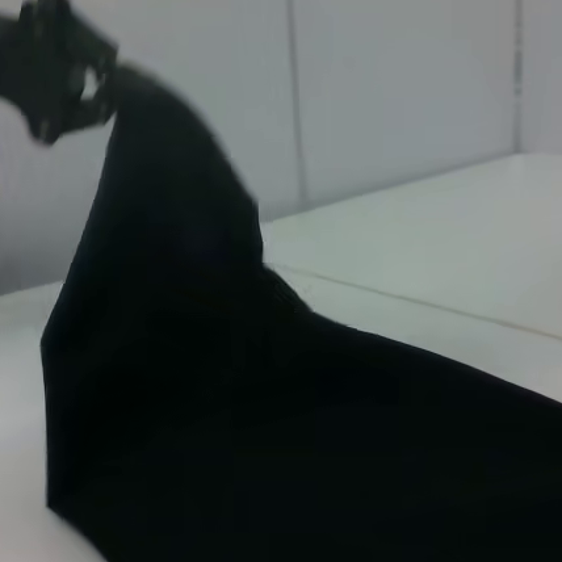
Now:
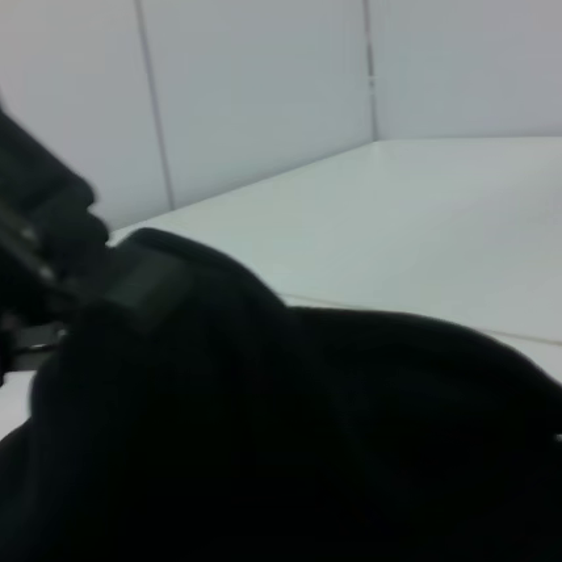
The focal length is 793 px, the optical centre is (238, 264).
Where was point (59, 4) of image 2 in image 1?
[215, 4]
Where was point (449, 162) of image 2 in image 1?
out of view
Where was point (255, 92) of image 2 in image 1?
[396, 96]
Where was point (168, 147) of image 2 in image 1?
[306, 147]
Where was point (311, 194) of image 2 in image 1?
[447, 202]
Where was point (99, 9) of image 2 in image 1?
[251, 10]
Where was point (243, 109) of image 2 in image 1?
[383, 112]
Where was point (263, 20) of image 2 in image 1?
[410, 24]
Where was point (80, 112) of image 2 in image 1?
[226, 108]
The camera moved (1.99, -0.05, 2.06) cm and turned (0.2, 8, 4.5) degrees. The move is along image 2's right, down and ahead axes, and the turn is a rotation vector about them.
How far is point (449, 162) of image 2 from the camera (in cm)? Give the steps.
In image 1: out of view, so can't triangulate
Depth by eye ≈ 102.2 cm
